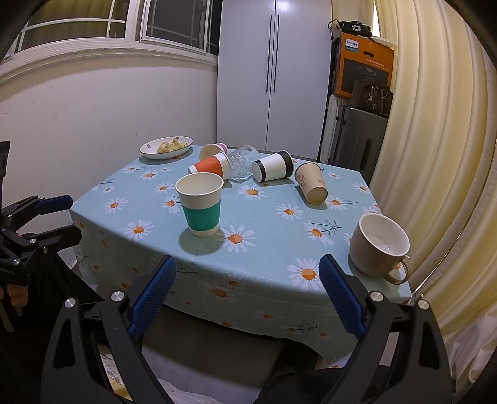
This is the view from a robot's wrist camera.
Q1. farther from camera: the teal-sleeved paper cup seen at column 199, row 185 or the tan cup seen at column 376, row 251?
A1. the teal-sleeved paper cup

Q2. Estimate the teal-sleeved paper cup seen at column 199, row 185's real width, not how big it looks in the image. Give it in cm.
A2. 6.0 cm

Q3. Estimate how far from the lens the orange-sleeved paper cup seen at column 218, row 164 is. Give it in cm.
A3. 43.0 cm

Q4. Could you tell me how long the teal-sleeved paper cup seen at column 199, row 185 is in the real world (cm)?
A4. 10.6 cm

